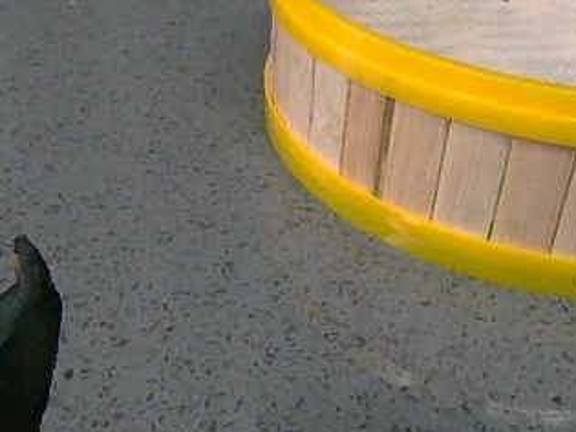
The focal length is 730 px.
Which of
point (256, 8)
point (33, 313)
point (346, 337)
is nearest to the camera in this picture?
point (33, 313)

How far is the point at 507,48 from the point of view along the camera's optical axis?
29.4 cm

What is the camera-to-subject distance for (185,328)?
20.5 cm

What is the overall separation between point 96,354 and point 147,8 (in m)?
0.245

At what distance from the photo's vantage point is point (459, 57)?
28.3 centimetres

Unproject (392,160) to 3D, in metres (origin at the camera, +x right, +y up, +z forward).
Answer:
(0.032, 0.017, 0.221)

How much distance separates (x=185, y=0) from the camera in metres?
0.401

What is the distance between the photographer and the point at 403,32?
0.999 ft

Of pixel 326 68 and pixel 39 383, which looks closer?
pixel 39 383

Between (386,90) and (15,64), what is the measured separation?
19.8 cm

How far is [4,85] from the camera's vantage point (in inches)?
12.36

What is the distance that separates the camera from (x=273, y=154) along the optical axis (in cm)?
27.8

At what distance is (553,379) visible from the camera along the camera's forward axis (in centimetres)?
19.6

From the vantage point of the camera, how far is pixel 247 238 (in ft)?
0.779

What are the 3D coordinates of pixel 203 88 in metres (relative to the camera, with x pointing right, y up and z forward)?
(-0.037, 0.056, 0.318)

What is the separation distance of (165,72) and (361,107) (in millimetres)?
139

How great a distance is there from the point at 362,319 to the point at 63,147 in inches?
5.36

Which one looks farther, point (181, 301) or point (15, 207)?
point (15, 207)

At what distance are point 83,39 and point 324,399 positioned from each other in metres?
0.242

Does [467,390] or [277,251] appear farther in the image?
[277,251]

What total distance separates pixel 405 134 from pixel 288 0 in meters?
0.063

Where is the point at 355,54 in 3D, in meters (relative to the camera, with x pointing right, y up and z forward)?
(0.020, 0.048, 0.211)

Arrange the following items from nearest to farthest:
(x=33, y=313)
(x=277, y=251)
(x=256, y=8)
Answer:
(x=33, y=313) < (x=277, y=251) < (x=256, y=8)
